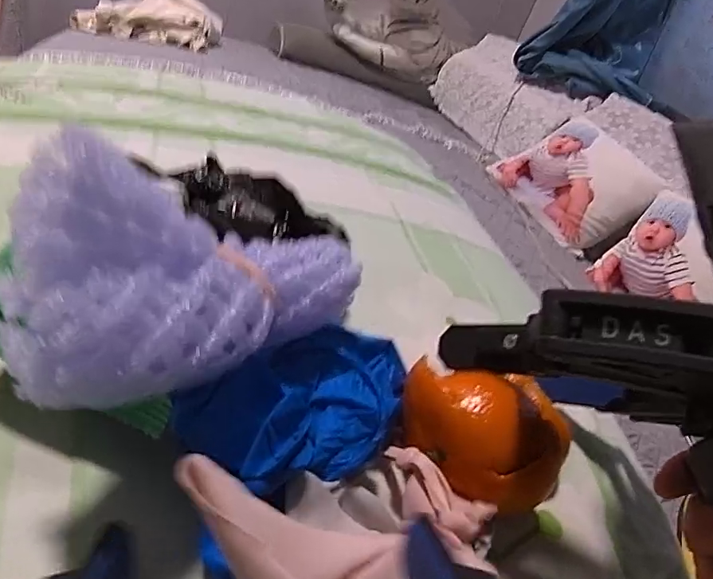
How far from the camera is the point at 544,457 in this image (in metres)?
0.158

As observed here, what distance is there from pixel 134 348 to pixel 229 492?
1.46 inches

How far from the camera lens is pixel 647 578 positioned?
0.574 ft

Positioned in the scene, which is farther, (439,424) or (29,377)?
(439,424)

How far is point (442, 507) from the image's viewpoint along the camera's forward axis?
0.137 meters

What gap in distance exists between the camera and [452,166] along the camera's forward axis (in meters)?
1.218

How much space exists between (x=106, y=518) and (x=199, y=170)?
8.00 inches

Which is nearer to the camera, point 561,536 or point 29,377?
point 29,377

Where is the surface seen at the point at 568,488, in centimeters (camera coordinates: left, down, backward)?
(-10.2, 8.5, -20.0)

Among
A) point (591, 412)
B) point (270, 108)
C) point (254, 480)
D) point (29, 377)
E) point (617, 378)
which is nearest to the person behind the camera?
point (29, 377)

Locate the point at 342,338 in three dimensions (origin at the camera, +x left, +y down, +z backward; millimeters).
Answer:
(4, 16, -160)

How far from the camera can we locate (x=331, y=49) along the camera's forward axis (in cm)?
185.4

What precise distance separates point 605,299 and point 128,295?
0.414ft

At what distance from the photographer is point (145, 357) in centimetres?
9.4

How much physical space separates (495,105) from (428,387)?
1.858 m

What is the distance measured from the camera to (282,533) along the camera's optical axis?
97mm

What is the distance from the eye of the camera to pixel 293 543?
0.098 metres

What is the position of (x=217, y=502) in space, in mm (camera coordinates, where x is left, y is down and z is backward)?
(29, 44, -93)

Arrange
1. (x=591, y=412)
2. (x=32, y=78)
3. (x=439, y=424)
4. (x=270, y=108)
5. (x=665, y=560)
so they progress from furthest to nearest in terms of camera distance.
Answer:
(x=270, y=108), (x=32, y=78), (x=591, y=412), (x=665, y=560), (x=439, y=424)

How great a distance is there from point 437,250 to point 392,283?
0.243 ft

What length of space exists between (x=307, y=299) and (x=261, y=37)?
7.189 feet

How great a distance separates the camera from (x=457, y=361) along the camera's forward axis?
18.7cm

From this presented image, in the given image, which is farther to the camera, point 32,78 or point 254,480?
point 32,78
